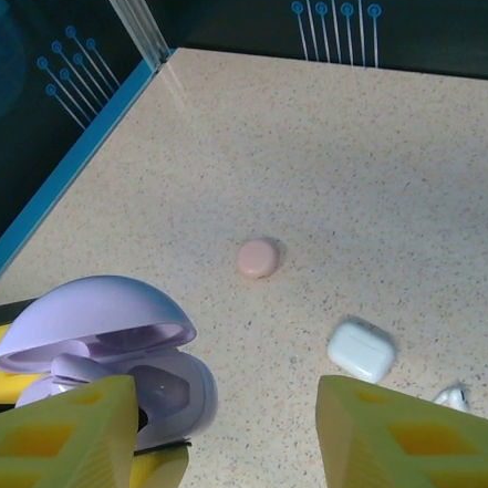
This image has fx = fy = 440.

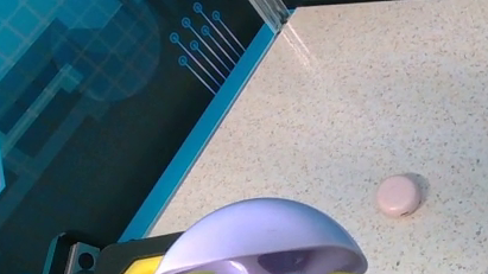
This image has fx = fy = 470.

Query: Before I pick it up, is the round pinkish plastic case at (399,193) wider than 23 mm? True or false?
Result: true
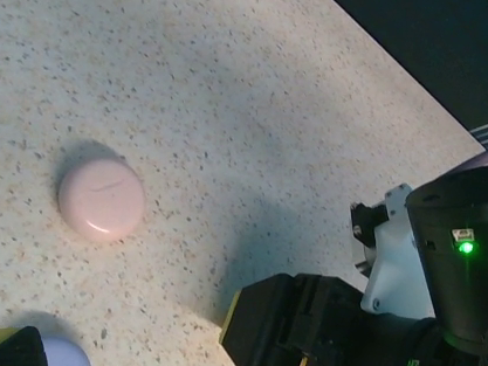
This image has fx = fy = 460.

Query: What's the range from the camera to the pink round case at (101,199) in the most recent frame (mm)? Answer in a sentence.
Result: The pink round case at (101,199) in the most recent frame sits about 251 mm away.
